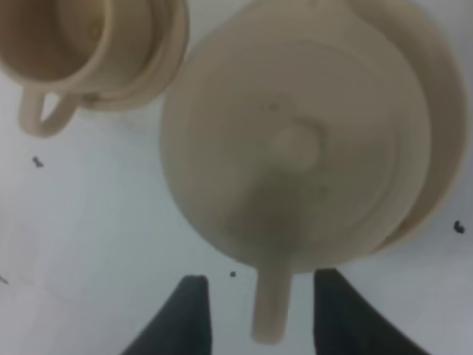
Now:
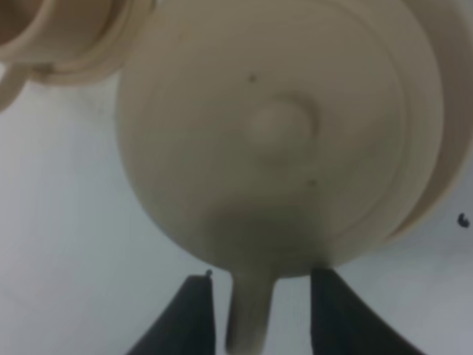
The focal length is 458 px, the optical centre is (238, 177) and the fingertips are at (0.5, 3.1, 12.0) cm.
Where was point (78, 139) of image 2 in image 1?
[120, 156]
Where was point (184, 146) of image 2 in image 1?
[216, 160]
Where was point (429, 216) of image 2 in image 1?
[429, 223]
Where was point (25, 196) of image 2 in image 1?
[71, 207]
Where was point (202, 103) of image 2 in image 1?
[231, 125]
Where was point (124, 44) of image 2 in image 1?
[161, 76]
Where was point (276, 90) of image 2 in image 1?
[291, 115]
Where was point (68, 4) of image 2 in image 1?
[118, 45]
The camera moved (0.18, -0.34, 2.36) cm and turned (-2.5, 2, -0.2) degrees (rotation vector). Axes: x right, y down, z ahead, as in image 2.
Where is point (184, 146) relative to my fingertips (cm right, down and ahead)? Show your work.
Match in image 1: (216, 160)
Lens distortion: small
Without the rotation = (216, 160) rotated by (2.5, -2, 0.2) degrees = (200, 140)
Disparity in x = 200 - 184 = 16 px
Pixels from centre = 200 - 238 = -38 px
Depth = (focal length * move right - pixels from centre * move ahead) / disparity = (458 * 0.18 - (-38) * 2.36) / 16 = (82.44 - (-89.68)) / 16 = 172.12 / 16 = 10.8 cm
Right of the camera = (x - centre x) * depth / focal length = (184 - 238) * 10.8 / 458 = -1.3 cm
Down from the camera = (y - centre y) * depth / focal length = (146 - 177) * 10.8 / 458 = -0.7 cm
From the fingertips = (right, down, depth) - fingertips = (-1.3, -0.7, 10.8) - (0.5, 3.1, 12.0) = (-1.8, -3.8, -1.2) cm
Between the fingers? no
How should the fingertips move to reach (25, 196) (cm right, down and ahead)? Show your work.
Match in image 1: (71, 207)
Lens distortion: small
Without the rotation = (71, 207) rotated by (2.5, -2, 0.2) degrees = (53, 187)
Disparity in x = 53 - 25 = 28 px
Pixels from centre = 53 - 238 = -185 px
Depth = (focal length * move right - pixels from centre * move ahead) / disparity = (458 * 0.18 - (-185) * 2.36) / 28 = (82.44 - (-436.6)) / 28 = 519.04 / 28 = 18.5 cm
Right of the camera = (x - centre x) * depth / focal length = (25 - 238) * 18.5 / 458 = -8.6 cm
Down from the camera = (y - centre y) * depth / focal length = (196 - 177) * 18.5 / 458 = 0.8 cm
From the fingertips = (right, down, depth) - fingertips = (-8.6, 0.8, 18.5) - (0.5, 3.1, 12.0) = (-9.1, -2.3, 6.5) cm
Between the fingers? no
